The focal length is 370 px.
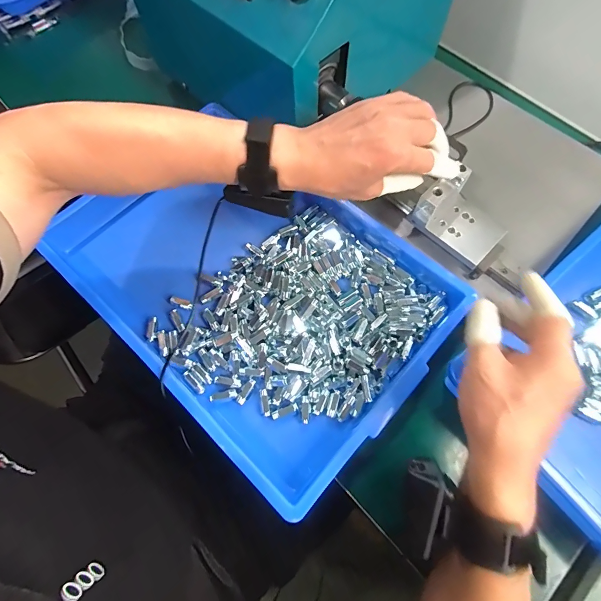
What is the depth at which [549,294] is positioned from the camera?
0.931 feet

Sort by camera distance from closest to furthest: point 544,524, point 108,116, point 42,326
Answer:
1. point 108,116
2. point 544,524
3. point 42,326

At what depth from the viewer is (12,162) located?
276mm

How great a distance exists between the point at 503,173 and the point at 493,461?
0.368 metres

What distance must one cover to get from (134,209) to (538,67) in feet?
1.947

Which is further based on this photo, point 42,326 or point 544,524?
point 42,326

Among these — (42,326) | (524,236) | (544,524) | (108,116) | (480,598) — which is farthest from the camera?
(42,326)

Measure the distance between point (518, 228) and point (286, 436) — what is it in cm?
36.1

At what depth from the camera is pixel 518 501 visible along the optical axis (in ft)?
0.843

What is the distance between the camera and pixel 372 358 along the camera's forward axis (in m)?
0.387

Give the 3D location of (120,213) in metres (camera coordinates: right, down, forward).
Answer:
(-0.235, -0.114, 0.479)

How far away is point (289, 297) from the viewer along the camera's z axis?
41.5 centimetres

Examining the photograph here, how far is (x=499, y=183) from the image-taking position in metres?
0.461

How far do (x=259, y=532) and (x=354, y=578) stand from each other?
1.790 ft

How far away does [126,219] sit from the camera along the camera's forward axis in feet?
1.559

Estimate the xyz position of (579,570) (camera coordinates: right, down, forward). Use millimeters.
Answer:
(263, 254, 346)

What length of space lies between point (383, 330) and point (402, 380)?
66 millimetres

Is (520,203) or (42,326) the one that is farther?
(42,326)

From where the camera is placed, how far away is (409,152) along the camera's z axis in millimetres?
309

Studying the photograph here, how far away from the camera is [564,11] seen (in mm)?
454

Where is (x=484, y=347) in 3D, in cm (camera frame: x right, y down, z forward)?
(13.9, 3.6, 27.7)

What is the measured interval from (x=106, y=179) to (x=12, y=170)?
64 millimetres
